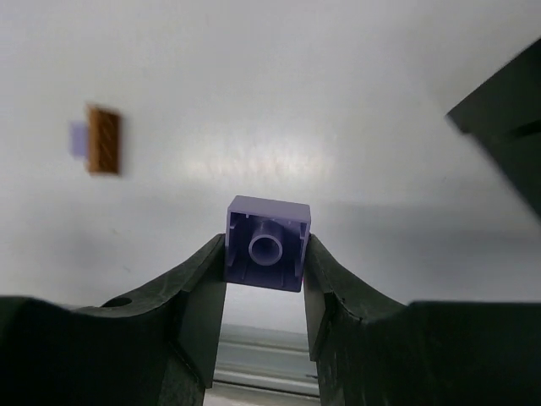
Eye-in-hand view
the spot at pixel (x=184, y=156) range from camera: 312 mm.
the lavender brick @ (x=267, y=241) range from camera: 140 mm.
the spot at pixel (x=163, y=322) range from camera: 66 mm.
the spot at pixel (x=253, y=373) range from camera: 311 mm.
